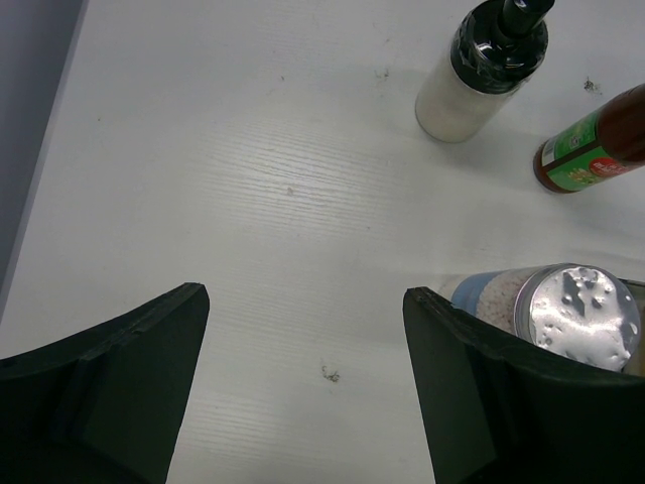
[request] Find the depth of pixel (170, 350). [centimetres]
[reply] About 11.4 centimetres
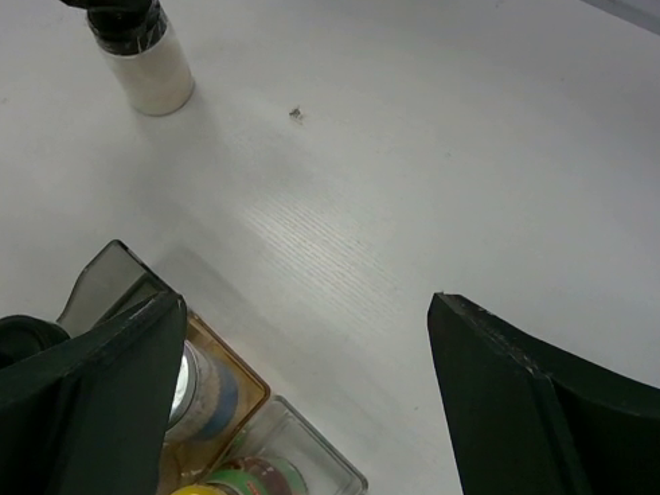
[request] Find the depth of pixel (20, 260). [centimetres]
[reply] About 44.6 centimetres
